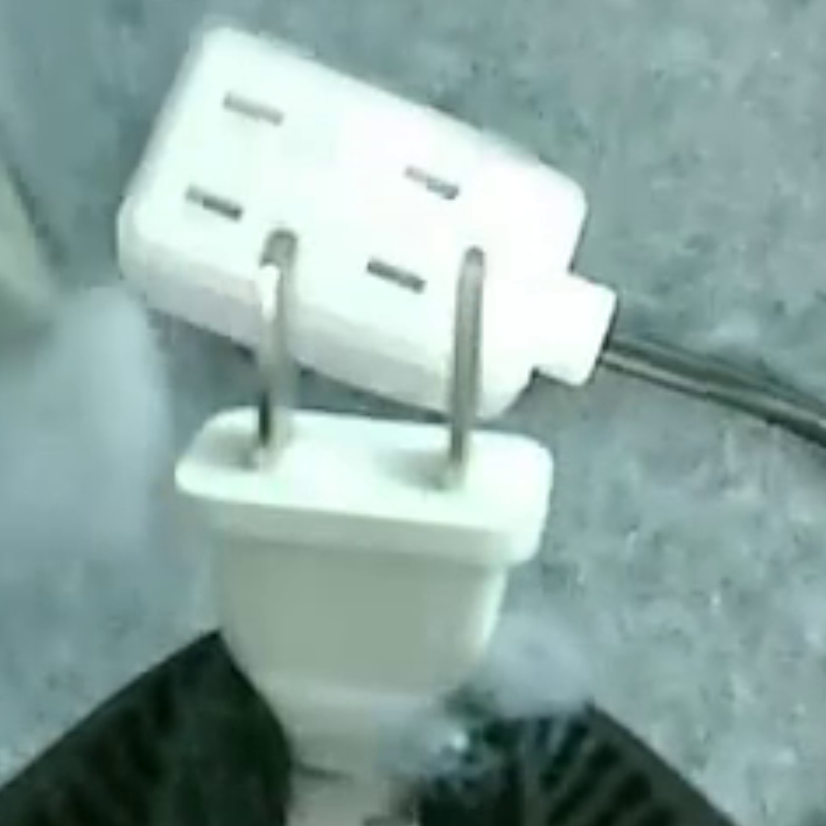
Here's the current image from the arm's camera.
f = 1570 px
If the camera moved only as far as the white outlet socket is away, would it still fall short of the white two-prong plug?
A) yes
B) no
B)
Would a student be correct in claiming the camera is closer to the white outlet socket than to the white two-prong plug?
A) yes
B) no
B)
